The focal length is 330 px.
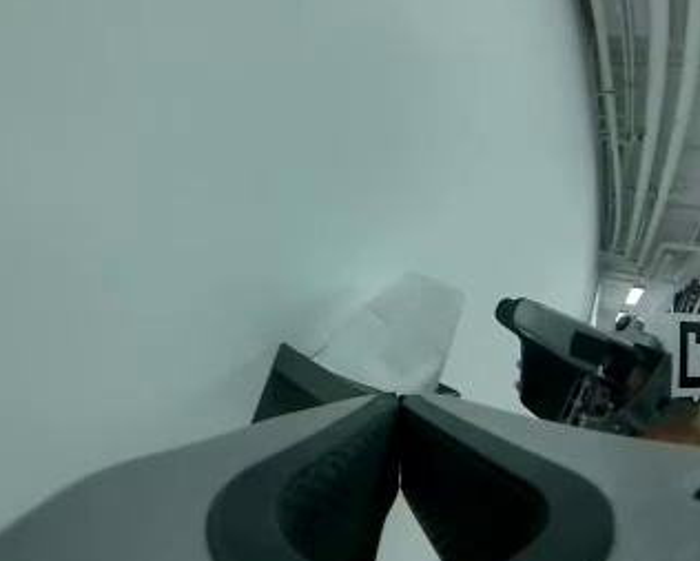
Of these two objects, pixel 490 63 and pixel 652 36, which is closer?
pixel 490 63

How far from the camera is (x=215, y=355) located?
226 millimetres

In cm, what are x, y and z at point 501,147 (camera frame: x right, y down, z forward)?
(25.9, -22.6, 50.5)

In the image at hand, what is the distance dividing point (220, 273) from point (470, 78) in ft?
1.33

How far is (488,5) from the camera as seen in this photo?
385 millimetres

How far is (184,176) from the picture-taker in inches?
7.15

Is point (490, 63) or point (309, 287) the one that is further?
point (490, 63)

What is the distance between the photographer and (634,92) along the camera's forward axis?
1255 mm

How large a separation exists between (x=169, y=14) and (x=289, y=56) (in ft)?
0.28

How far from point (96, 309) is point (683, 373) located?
405mm

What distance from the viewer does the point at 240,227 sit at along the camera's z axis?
21.6 cm

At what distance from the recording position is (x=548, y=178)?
2.581ft

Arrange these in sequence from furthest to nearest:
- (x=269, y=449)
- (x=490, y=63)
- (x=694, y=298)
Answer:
1. (x=694, y=298)
2. (x=490, y=63)
3. (x=269, y=449)

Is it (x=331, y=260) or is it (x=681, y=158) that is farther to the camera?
(x=681, y=158)

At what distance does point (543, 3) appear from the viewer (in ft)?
1.91

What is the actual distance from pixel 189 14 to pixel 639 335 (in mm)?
408

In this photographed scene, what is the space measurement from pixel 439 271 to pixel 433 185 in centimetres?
11.6

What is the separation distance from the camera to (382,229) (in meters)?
0.32

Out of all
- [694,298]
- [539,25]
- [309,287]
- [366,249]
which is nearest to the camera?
[309,287]

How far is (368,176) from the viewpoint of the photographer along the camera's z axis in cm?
29.2

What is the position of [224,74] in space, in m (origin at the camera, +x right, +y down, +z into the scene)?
(-0.080, -0.124, 0.178)

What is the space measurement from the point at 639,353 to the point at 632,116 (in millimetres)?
2098

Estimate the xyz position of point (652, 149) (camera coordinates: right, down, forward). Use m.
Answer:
(1.829, -0.753, 1.449)
